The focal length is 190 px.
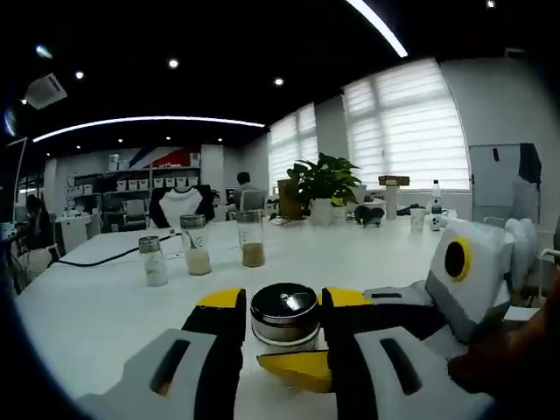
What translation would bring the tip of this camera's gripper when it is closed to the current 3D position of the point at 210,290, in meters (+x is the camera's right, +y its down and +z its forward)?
(-0.127, 0.089, 0.150)

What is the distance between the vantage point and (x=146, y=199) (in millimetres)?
3794

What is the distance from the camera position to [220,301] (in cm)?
8.5

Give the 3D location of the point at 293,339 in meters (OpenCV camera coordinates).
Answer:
(0.004, 0.075, 0.085)

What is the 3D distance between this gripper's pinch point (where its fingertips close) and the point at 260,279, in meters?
0.22

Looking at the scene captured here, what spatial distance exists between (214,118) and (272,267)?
3792 mm

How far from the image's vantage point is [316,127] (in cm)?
300.5

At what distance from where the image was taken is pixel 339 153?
2.68 m

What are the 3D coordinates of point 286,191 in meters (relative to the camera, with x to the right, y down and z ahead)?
(0.003, -0.087, 0.916)

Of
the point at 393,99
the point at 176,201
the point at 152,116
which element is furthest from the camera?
the point at 152,116

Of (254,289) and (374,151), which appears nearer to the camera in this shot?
(254,289)

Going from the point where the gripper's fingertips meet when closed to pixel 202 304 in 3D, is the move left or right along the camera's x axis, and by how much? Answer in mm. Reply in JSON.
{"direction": "left", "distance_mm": 42}

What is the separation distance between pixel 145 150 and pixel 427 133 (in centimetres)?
614.4

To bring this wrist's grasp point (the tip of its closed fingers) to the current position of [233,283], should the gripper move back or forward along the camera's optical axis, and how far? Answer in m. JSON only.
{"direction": "forward", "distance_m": 0.179}

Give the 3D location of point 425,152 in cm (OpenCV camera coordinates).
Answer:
(163.7, -65.5, 162.4)

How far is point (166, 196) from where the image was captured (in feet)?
3.48

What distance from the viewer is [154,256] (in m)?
0.26

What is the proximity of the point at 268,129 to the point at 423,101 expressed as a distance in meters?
3.64

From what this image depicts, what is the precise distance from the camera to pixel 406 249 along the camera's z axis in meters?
0.41

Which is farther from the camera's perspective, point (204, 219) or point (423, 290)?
point (204, 219)

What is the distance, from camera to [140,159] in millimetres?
3802

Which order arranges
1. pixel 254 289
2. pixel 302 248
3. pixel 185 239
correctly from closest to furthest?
pixel 254 289 < pixel 185 239 < pixel 302 248

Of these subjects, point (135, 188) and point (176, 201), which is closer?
point (176, 201)

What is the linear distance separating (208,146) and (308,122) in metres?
3.10

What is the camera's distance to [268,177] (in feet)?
14.72

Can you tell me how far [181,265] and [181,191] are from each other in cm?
90.4

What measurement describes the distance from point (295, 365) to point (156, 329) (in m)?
0.19
